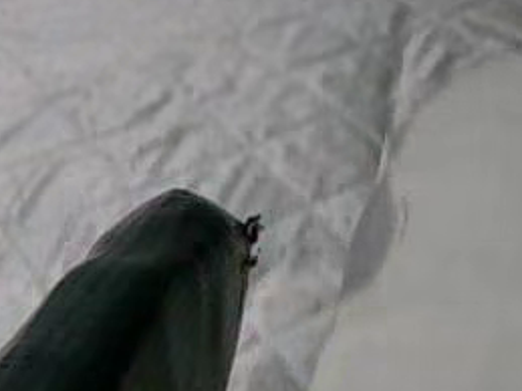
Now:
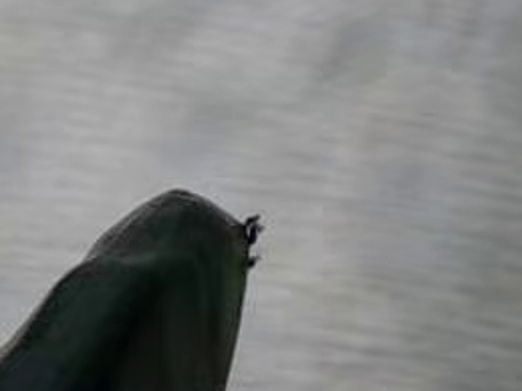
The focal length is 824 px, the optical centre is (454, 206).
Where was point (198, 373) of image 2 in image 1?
on the gripper
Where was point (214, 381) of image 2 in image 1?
on the gripper
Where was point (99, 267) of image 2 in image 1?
on the gripper
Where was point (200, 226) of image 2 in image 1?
on the gripper
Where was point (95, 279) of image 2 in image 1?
on the gripper
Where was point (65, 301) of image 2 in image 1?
on the gripper
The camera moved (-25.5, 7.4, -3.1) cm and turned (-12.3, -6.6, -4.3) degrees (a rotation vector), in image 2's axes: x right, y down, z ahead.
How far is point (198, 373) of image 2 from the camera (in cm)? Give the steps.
In image 1: it moves with the camera, so can't triangulate
Depth ≈ 8.4 cm
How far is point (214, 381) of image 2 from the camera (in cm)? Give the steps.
In image 1: it moves with the camera, so can't triangulate
Depth ≈ 9.1 cm
